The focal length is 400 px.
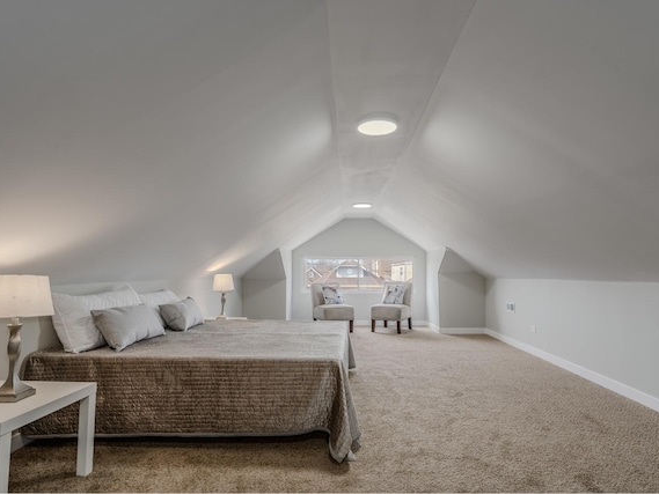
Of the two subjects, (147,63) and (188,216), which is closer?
(147,63)

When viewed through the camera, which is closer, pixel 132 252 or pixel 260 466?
pixel 260 466

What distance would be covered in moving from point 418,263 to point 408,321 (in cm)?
123

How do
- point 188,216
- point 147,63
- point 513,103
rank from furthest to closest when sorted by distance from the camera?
point 188,216
point 513,103
point 147,63

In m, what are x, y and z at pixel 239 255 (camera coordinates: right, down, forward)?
(-1.22, 0.11, 5.38)

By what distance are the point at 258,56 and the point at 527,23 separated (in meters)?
1.05

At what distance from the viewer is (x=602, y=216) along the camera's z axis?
8.35 ft

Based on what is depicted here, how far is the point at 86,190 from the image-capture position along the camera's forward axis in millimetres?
1882

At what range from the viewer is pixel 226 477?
2044mm

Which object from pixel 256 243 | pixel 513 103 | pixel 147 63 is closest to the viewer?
pixel 147 63

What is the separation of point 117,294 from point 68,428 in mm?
1050

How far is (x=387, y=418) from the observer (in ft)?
9.37

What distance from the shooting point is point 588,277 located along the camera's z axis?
3.73m

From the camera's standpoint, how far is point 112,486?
1.95 meters

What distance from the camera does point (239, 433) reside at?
7.74 ft

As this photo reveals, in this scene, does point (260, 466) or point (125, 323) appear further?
point (125, 323)

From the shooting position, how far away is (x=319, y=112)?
2.50 meters

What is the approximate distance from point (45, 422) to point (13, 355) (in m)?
0.75

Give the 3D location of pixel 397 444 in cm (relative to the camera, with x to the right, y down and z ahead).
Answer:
(41, 120, 242)

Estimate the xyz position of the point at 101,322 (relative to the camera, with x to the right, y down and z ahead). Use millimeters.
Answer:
(-1480, 489, 2596)

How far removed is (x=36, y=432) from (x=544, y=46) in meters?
3.29

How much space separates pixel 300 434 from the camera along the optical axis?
251 cm

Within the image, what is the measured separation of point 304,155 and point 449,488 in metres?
2.36
